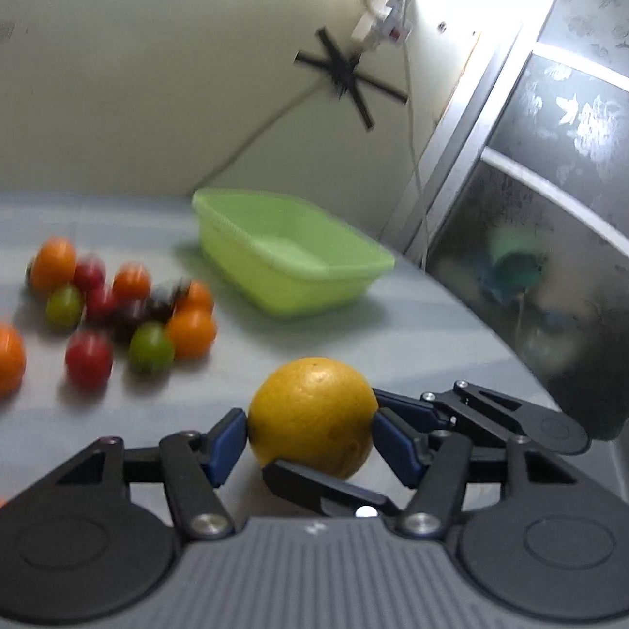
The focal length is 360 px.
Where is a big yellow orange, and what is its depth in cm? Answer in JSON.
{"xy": [311, 411], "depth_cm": 13.3}
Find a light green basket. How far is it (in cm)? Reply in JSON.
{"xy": [258, 228], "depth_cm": 40.6}
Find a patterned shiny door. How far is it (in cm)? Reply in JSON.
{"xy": [597, 194], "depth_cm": 42.5}
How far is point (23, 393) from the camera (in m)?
0.15
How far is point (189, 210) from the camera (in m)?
0.43
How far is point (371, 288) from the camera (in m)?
0.42
